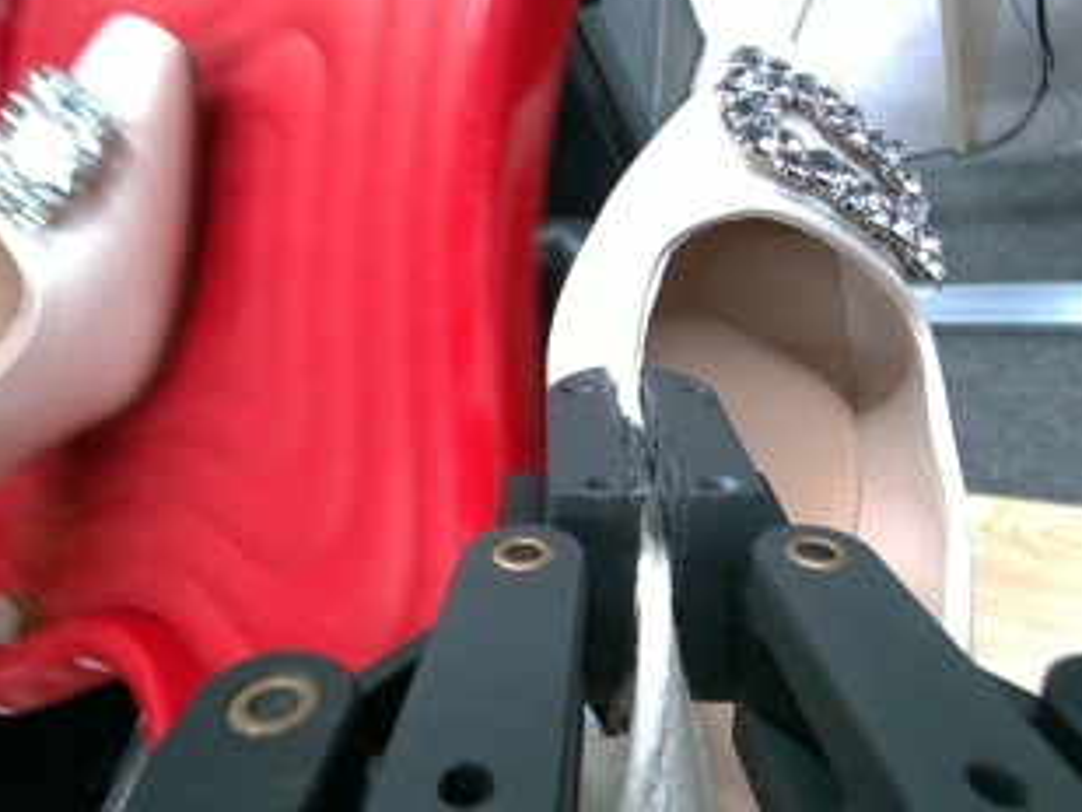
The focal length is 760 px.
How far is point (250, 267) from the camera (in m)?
0.217
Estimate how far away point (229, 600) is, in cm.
21.1
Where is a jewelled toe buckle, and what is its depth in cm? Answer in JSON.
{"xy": [36, 159], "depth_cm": 20.4}
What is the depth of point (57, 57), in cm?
29.2
